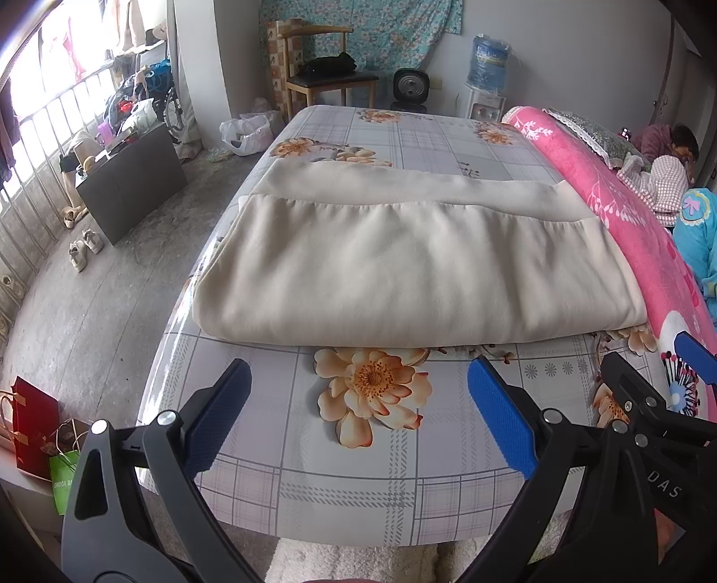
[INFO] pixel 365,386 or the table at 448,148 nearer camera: pixel 365,386
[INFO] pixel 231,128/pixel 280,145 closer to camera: pixel 280,145
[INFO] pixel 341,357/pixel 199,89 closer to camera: pixel 341,357
